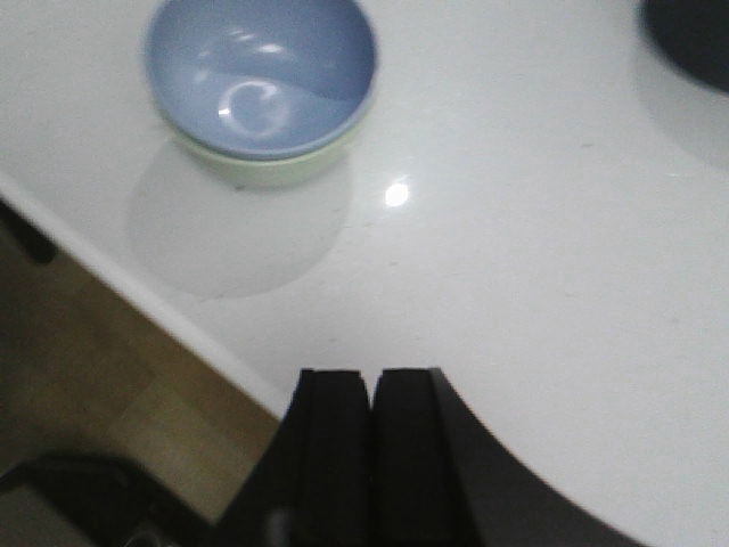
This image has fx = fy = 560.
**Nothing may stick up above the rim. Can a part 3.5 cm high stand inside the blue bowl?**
Yes.

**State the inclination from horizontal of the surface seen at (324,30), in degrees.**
65

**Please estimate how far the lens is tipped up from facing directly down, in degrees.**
25

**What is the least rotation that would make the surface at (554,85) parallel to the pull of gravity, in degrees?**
90

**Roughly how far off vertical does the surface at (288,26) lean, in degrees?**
27

